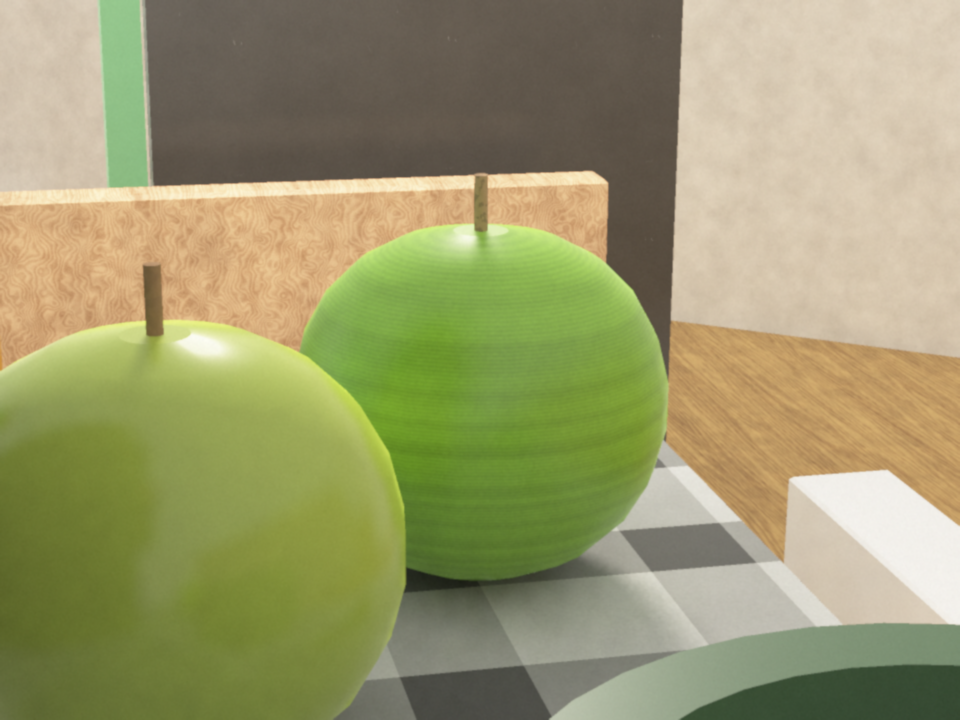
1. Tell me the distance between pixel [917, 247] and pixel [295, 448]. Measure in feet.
11.7 feet.
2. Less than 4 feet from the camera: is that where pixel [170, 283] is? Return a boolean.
False
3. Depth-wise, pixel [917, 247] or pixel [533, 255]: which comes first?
Pixel [533, 255].
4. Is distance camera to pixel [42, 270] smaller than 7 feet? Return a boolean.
True
